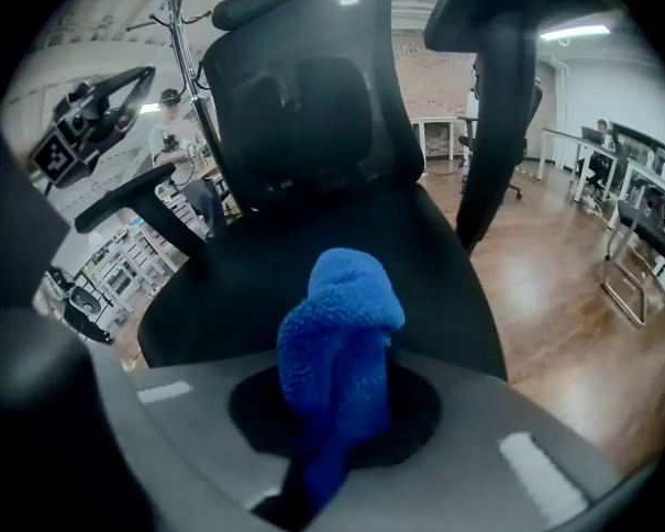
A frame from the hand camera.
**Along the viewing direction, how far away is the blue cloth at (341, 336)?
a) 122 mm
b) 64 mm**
b

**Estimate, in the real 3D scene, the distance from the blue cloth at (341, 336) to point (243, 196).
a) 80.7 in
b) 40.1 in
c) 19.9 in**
c

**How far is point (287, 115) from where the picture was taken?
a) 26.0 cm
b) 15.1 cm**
a

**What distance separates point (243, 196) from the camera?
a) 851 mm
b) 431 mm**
b

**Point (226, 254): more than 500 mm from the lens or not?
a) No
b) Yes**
a

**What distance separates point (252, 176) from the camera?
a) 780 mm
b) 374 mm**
b

